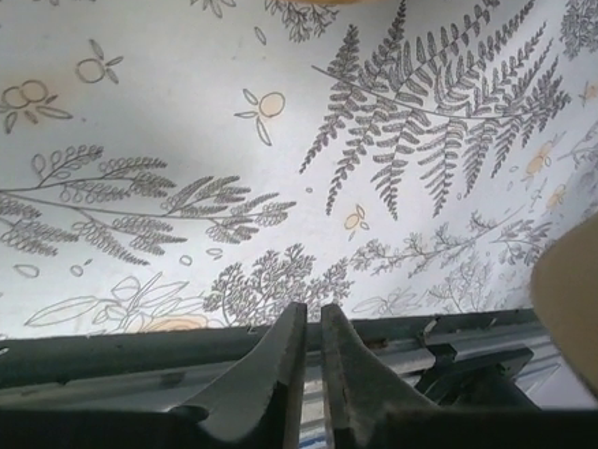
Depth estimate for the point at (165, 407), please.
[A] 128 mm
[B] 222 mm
[B] 222 mm

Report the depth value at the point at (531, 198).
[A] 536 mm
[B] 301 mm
[B] 301 mm

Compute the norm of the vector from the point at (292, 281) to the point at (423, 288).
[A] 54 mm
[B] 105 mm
[B] 105 mm

